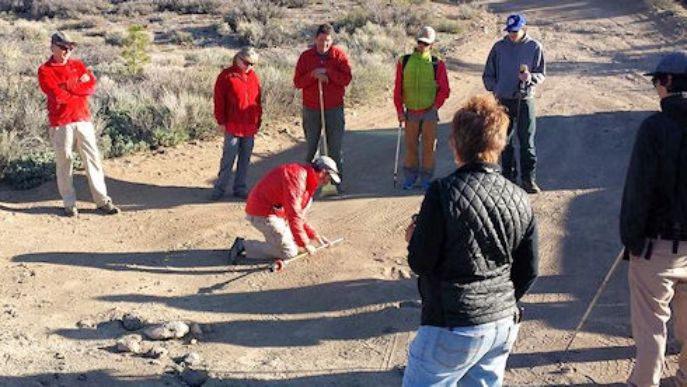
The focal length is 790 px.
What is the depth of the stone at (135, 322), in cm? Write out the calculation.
Edges: (120, 320), (146, 325)
Real span ~ 21.0 cm
Span in the image = sqrt((146 - 120)**2 + (325 - 320)**2) = 26 px
Distance from the camera = focal length * real span / span in the image = 790 * 21.0 / 26 = 638.1 cm
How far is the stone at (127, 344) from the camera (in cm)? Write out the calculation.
Edges: (115, 343), (141, 343)
Real span ~ 18.4 cm
Span in the image = 141 - 115 = 26 px
Distance from the camera = focal length * real span / span in the image = 790 * 18.4 / 26 = 559.1 cm
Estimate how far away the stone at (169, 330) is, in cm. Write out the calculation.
Edges: (143, 332), (190, 328)
Real span ~ 35.3 cm
Span in the image = sqrt((190 - 143)**2 + (332 - 328)**2) = 47 px
Distance from the camera = focal length * real span / span in the image = 790 * 35.3 / 47 = 593.3 cm
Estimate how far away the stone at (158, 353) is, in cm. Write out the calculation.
Edges: (146, 352), (169, 352)
Real span ~ 16.1 cm
Span in the image = 169 - 146 = 23 px
Distance from the camera = focal length * real span / span in the image = 790 * 16.1 / 23 = 553.0 cm
